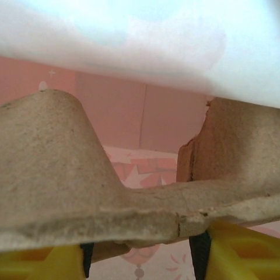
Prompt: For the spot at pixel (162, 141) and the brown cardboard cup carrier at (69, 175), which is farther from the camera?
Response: The spot at pixel (162, 141) is further away.

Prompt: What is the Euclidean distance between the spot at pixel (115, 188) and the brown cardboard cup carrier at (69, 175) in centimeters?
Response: Roughly 1.5 centimetres.

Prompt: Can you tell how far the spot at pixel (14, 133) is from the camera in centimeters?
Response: Around 7.2 centimetres.

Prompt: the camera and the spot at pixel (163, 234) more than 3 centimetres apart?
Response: Yes

